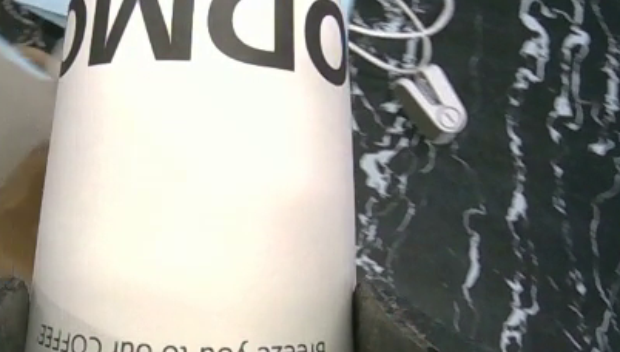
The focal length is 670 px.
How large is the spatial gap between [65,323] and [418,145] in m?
0.504

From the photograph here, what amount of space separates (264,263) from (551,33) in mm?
608

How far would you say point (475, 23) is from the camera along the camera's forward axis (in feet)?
2.151

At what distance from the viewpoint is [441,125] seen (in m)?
0.584

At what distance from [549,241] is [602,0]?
10.04 inches

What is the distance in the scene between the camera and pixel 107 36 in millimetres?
132

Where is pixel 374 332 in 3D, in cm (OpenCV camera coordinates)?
(1.2, 3.0, 12.8)

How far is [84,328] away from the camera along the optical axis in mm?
119

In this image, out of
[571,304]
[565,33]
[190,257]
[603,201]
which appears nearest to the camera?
[190,257]

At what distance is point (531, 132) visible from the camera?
0.628 meters

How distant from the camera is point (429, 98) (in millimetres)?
595

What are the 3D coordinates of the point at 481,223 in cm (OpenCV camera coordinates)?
(14.3, 4.1, 59.0)

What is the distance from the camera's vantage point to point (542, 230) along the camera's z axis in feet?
1.959

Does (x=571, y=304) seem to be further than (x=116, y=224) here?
Yes

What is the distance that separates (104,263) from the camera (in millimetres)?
121

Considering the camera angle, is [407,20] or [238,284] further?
[407,20]

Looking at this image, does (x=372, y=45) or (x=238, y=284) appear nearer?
(x=238, y=284)

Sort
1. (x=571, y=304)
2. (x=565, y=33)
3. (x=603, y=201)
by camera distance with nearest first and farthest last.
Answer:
(x=571, y=304)
(x=603, y=201)
(x=565, y=33)

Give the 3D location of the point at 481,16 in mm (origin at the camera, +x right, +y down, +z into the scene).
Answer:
(158, -149, 660)

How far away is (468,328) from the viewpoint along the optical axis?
556 mm

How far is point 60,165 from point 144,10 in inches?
1.42

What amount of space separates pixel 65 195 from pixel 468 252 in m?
0.486

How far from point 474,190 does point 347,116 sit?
464 mm
